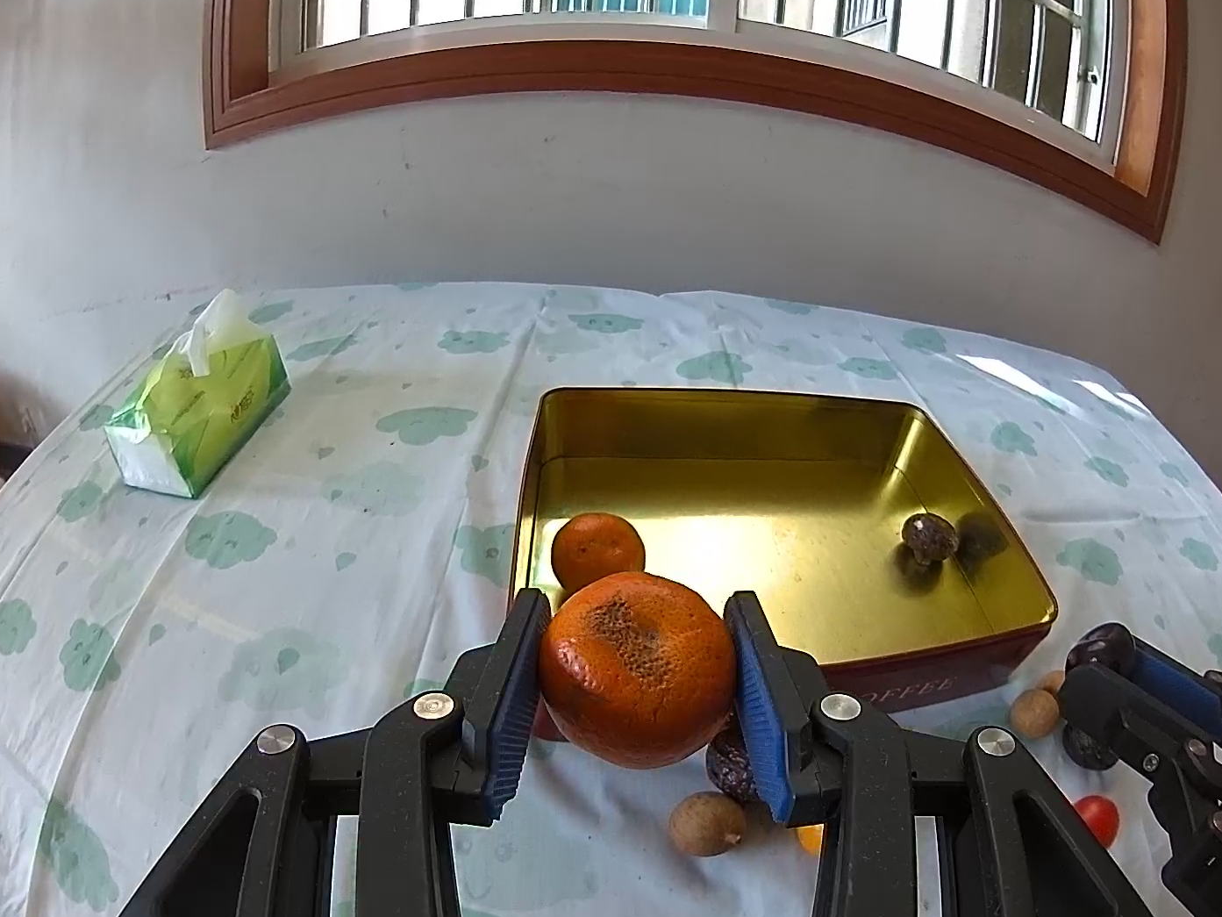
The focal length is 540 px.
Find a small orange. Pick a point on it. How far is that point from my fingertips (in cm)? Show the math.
Where the fingertips would meet: at (633, 604), depth ≈ 13.1 cm
Small orange: at (599, 551), depth ≈ 22.1 cm
Ahead = object depth − fingertip depth = 22.1 − 13.1 = 9.0 cm
Right of the fingertips ≈ -1.4 cm
Down from the fingertips ≈ 0.2 cm
Total distance = √(ahead² + right² + down²) = √(9.0² + (-1.4)² + 0.2²) = 9.1 cm
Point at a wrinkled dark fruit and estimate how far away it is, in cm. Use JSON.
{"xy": [931, 540], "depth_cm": 25.2}
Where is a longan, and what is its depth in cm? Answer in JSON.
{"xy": [707, 823], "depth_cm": 14.5}
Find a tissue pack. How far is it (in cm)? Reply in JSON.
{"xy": [198, 418], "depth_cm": 26.3}
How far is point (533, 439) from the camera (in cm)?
25.6
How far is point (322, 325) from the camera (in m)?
0.466
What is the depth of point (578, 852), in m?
0.150
